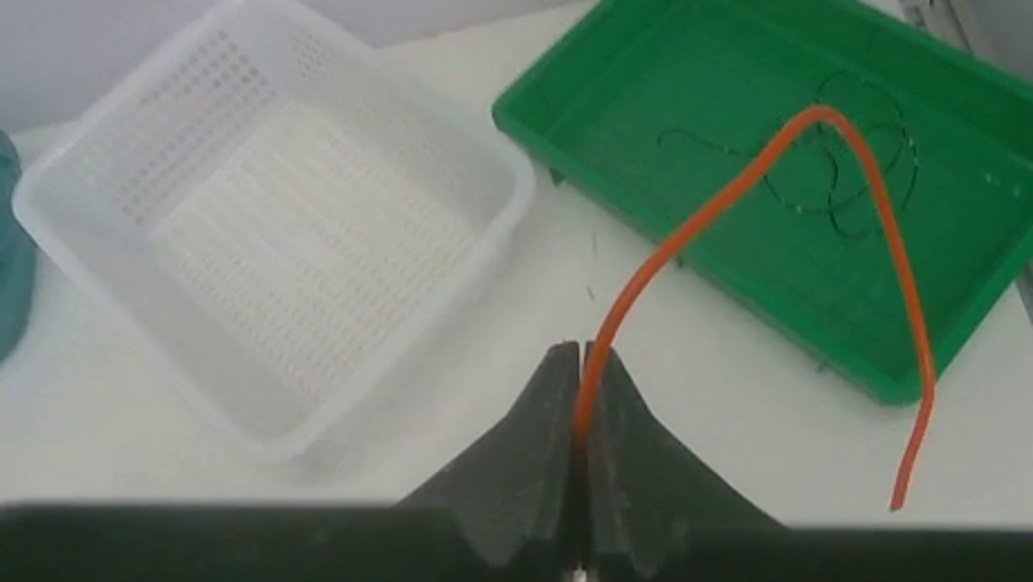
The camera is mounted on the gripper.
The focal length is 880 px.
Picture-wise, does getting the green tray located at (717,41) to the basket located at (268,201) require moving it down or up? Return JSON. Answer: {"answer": "down"}
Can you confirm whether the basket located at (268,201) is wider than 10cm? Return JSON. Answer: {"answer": true}
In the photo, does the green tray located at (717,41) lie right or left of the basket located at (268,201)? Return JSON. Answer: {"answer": "right"}
